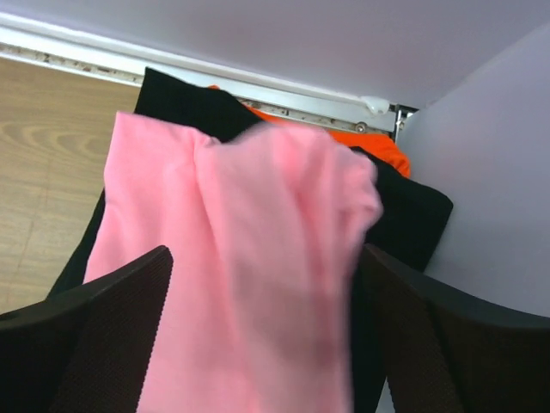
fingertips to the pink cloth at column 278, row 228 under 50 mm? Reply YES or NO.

NO.

